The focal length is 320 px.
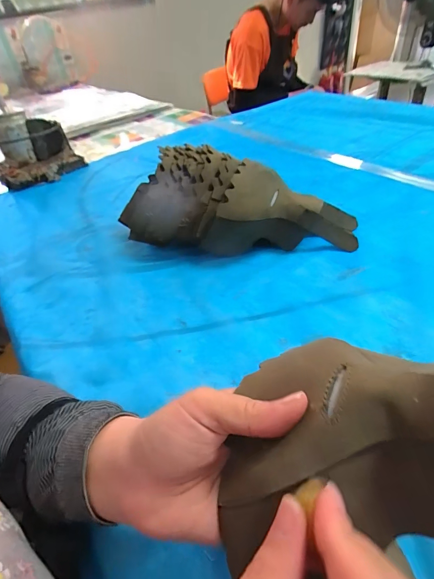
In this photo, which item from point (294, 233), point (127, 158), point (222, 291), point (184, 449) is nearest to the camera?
point (184, 449)

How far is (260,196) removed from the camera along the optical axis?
478 millimetres

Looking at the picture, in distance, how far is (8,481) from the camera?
0.780 ft

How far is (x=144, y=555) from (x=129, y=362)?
188 millimetres

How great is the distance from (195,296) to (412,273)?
319mm

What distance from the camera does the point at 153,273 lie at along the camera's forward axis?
1.695 ft

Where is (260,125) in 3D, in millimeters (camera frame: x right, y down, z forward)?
(153, -582, 1151)

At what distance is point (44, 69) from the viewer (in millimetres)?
2102

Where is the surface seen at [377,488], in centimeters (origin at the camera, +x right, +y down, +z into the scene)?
(7.0, 8.7, 14.1)

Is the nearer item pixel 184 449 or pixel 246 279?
pixel 184 449

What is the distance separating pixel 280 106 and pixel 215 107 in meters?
1.360

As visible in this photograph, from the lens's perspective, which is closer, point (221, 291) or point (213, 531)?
point (213, 531)

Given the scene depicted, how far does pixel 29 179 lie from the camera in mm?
833

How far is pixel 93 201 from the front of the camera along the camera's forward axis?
75.1 centimetres

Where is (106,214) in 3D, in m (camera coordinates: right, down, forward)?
(-0.232, -0.157, 0.678)

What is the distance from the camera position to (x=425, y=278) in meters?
0.473

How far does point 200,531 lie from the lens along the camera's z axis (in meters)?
0.174

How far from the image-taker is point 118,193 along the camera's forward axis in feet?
2.500

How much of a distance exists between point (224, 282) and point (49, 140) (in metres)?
0.770

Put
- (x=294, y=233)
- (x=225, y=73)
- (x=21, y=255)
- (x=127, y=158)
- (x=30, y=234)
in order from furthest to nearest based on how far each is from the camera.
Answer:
(x=225, y=73), (x=127, y=158), (x=30, y=234), (x=21, y=255), (x=294, y=233)

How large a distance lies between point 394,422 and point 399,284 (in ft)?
1.210

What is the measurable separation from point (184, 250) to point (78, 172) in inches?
21.10

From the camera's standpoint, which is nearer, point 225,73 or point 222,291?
point 222,291
